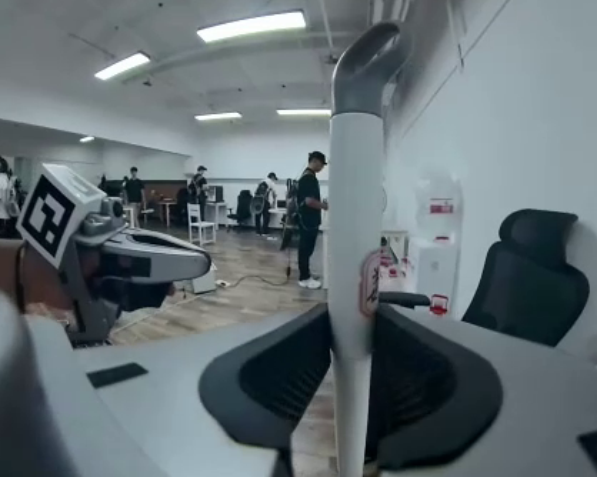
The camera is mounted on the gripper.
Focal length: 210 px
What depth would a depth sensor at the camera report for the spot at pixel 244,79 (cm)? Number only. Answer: 358
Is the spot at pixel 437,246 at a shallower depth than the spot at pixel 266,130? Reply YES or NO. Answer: YES
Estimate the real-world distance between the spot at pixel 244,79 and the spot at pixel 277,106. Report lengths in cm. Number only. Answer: 99
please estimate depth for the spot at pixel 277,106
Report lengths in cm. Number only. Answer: 434
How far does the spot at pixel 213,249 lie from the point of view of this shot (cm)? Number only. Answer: 417
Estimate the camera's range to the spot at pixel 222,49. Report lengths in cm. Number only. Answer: 272
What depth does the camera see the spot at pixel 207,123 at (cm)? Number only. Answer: 511
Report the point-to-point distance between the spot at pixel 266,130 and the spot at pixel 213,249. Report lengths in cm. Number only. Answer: 290
